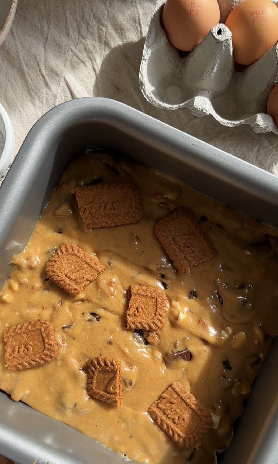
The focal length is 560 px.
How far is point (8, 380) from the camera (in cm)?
39.4
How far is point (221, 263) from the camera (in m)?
0.411
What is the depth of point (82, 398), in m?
0.394
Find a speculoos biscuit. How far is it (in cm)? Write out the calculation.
Location: (184, 239)
Edges: (168, 214), (199, 263)
Size in pixels = sqrt((199 - 168)^2 + (263 - 214)^2) = 58 px
Real size ≈ 4.2 cm
Depth = focal length * real size / size in pixels = 560 * 4.2 / 58 = 40.6 cm
